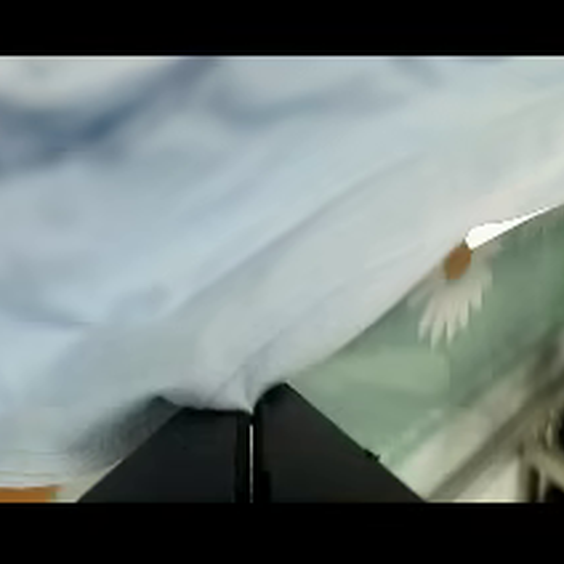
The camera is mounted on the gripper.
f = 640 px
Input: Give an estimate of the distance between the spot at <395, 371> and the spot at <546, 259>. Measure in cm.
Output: 22.0 cm
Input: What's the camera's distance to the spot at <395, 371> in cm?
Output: 42.0 cm
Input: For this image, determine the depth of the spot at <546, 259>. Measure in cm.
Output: 55.8 cm
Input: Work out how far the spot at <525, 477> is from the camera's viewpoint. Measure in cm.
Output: 62.9 cm
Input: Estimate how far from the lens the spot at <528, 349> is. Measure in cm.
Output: 56.8 cm
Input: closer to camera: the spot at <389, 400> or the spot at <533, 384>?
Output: the spot at <389, 400>
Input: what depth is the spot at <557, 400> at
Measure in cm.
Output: 64.4 cm
